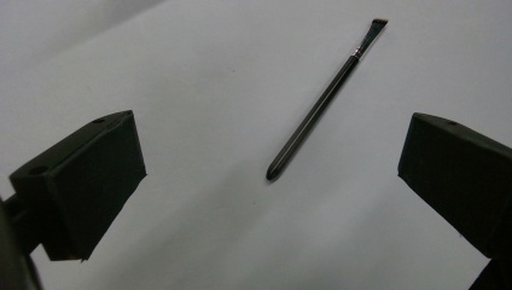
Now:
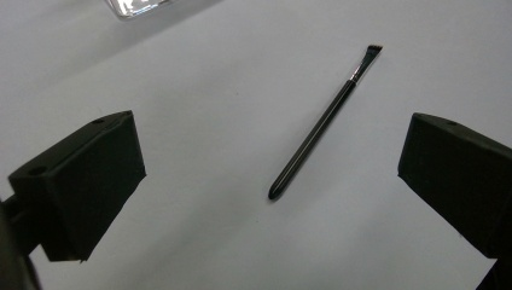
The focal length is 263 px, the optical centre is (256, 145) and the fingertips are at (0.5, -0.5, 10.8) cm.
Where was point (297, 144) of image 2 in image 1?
[297, 122]
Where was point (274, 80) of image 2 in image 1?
[273, 56]
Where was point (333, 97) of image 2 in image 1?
[335, 75]
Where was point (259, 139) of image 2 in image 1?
[256, 118]
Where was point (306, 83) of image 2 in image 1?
[306, 60]
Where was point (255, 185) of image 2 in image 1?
[252, 165]
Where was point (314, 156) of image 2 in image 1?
[314, 135]
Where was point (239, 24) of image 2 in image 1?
out of view
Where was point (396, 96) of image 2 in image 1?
[402, 72]
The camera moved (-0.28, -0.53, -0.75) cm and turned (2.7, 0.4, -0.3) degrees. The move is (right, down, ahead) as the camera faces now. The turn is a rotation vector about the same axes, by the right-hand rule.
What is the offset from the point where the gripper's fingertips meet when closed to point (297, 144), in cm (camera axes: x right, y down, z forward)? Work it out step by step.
Match in image 1: (297, 122)
Lens distortion: small
With the camera's turn undone = (297, 122) rotated by (-2.7, -0.4, 0.3) degrees = (295, 135)
Disparity in y = 135 - 144 = -9 px, too small to triangulate
Depth ≈ 17.0 cm
Right of the camera = (x - centre x) · depth / focal length = (297 - 256) · 17.0 / 263 = 2.7 cm
Down from the camera = (y - centre y) · depth / focal length = (144 - 145) · 17.0 / 263 = -0.1 cm
Offset = (right, down, depth) - fingertips = (2.7, -0.1, 17.0) - (0.5, -0.5, 10.8) = (2.2, 0.4, 6.2) cm
Between the fingers? no
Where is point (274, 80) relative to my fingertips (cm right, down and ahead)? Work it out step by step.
Match in image 1: (273, 56)
Lens distortion: small
With the camera's turn undone = (273, 56) rotated by (-2.7, -0.4, 0.3) degrees = (271, 70)
Disparity in y = 70 - 80 = -10 px
Pixels from centre = 70 - 145 = -75 px
Depth = (focal length · move down - pixels from centre · move ahead) / disparity = (263 · (-0.53) - (-75) · (-0.75)) / (-10) = (-139.39 - 56.25) / (-10) = -195.64 / (-10) = 19.6 cm
Right of the camera = (x - centre x) · depth / focal length = (274 - 256) · 19.6 / 263 = 1.3 cm
Down from the camera = (y - centre y) · depth / focal length = (80 - 145) · 19.6 / 263 = -4.8 cm
Offset = (right, down, depth) - fingertips = (1.3, -4.8, 19.6) - (0.5, -0.5, 10.8) = (0.8, -4.3, 8.8) cm
Between the fingers? no
